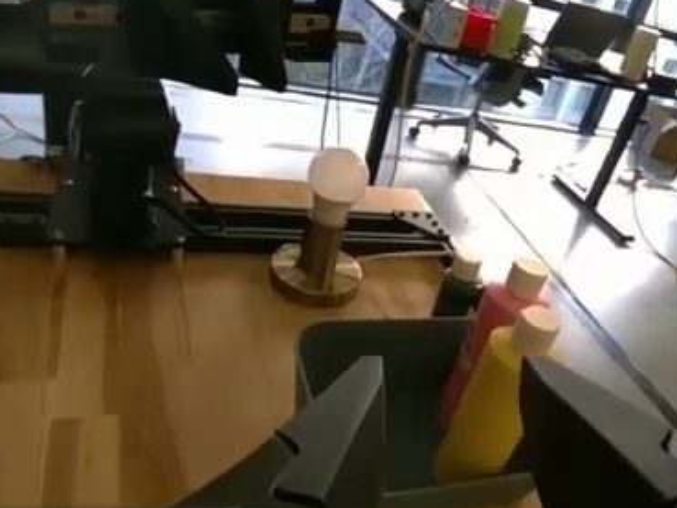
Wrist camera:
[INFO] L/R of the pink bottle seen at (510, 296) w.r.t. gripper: right
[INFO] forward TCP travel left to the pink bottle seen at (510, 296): 0.307 m
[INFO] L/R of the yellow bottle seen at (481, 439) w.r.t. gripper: right
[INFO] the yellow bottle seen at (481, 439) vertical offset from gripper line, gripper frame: 0.197 m down
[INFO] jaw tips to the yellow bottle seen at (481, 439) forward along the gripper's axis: 0.251 m
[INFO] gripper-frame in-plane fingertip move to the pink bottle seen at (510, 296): 0.065 m right, 0.113 m down
